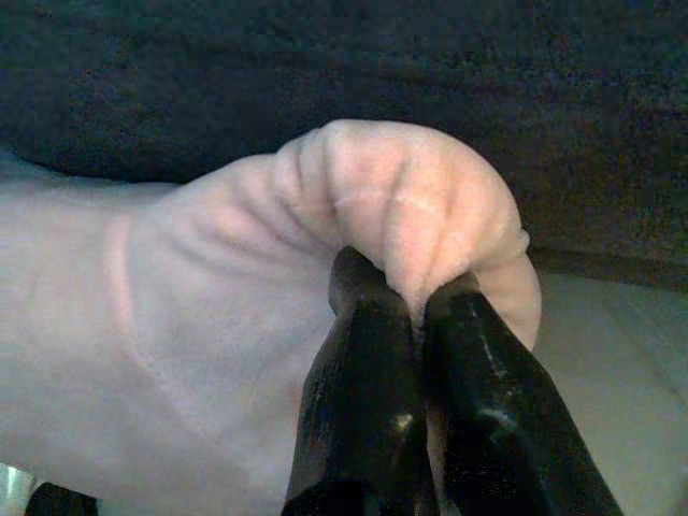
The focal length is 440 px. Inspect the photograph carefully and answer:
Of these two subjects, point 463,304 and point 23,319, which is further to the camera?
point 23,319

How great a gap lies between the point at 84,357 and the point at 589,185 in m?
0.142

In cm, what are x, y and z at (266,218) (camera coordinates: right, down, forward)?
(-1.8, -0.8, 10.3)

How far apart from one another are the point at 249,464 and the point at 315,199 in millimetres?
75

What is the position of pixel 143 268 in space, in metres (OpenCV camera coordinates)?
(-0.053, 0.005, 0.117)

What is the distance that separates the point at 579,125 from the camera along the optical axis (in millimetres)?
89

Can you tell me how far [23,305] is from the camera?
4.94 inches

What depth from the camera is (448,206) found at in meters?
0.080

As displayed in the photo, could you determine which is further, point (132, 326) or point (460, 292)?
point (132, 326)

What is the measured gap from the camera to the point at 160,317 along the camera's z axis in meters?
0.114

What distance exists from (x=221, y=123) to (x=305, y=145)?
3.8 cm

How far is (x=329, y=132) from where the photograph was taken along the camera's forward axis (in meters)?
0.087

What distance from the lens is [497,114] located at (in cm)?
9.4

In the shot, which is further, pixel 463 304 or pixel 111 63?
pixel 111 63

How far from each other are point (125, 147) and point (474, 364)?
5.03 inches

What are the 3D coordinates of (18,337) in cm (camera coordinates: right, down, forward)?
(-9.3, 2.5, 12.5)

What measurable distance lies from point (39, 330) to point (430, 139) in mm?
120

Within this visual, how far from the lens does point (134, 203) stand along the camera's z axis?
0.126 metres

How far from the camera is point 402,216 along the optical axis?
0.254ft

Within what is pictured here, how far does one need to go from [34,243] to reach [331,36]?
111 millimetres

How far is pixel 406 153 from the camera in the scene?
82 mm
